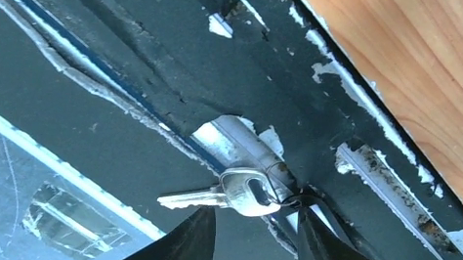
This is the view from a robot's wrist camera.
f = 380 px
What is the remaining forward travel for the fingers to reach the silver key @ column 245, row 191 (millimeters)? 7 mm
